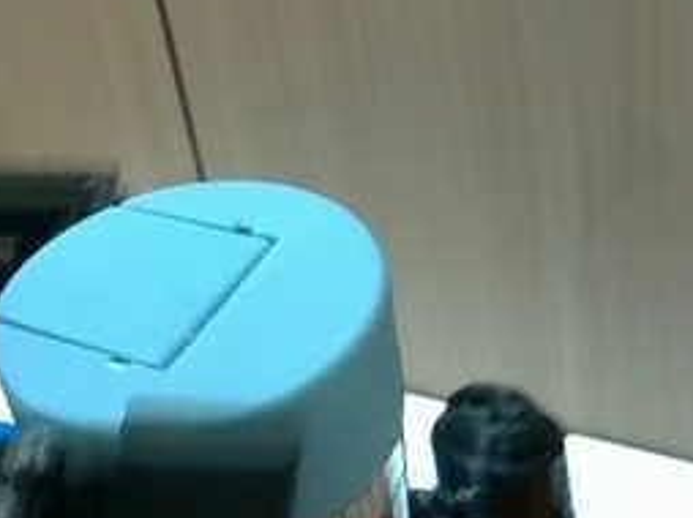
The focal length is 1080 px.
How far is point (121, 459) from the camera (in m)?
0.103
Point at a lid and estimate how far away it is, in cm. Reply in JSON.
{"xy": [230, 303], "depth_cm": 11.7}
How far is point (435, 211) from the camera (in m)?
0.551
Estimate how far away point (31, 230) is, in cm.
16.9
